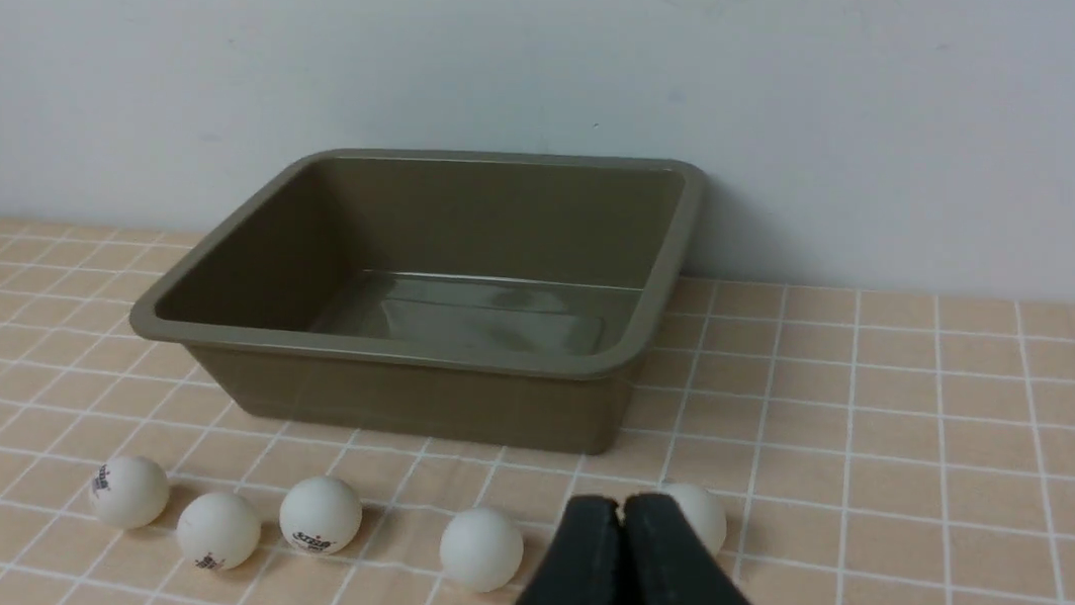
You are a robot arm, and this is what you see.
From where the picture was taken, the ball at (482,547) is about 434 mm away.
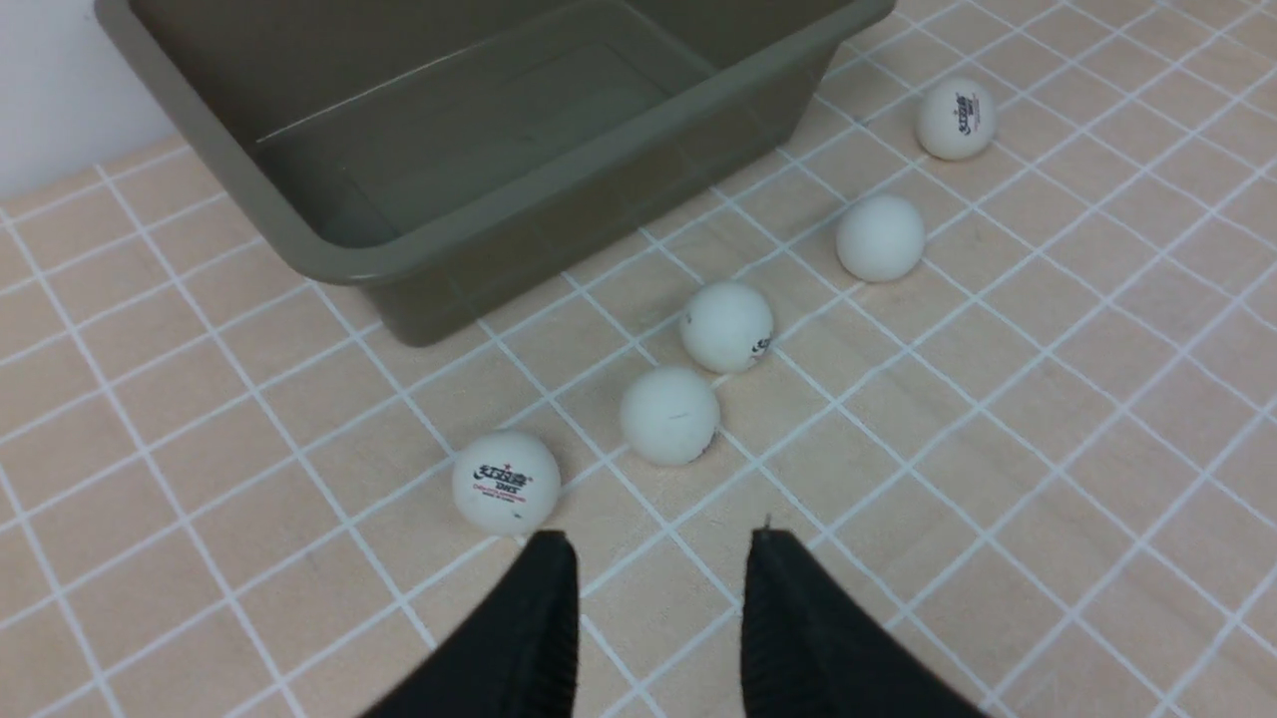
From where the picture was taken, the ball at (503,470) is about 314 mm away.
